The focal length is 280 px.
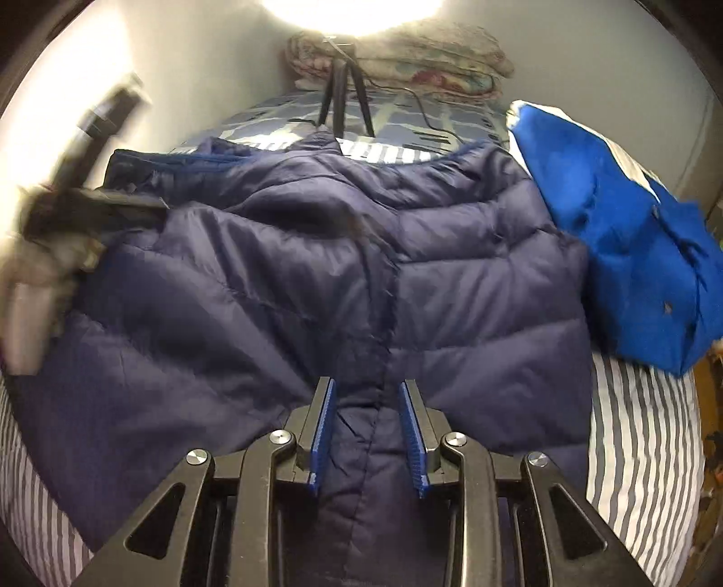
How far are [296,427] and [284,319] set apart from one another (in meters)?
0.07

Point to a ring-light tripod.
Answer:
[343,99]

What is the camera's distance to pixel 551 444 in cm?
9.5

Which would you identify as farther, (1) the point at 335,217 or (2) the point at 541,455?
(1) the point at 335,217

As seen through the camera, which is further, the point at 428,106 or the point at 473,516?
the point at 428,106

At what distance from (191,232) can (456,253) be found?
0.17 meters

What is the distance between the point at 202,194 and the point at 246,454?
0.22 meters

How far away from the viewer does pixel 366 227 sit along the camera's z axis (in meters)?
0.16

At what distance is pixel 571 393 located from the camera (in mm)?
104

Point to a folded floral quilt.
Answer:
[406, 62]

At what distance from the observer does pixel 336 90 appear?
323mm

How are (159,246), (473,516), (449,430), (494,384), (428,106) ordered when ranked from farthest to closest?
1. (428,106)
2. (159,246)
3. (494,384)
4. (449,430)
5. (473,516)

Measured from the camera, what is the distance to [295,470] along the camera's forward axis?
6.5cm

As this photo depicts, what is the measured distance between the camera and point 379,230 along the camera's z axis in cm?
15.9

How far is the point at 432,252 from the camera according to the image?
6.23 inches

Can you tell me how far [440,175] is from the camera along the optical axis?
189 mm

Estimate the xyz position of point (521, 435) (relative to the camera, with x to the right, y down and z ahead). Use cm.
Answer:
(6.7, 5.3, 9.8)

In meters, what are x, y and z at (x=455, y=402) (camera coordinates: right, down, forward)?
(0.039, 0.039, 0.111)

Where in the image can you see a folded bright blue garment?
(633, 252)

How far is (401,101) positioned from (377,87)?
6.84 inches
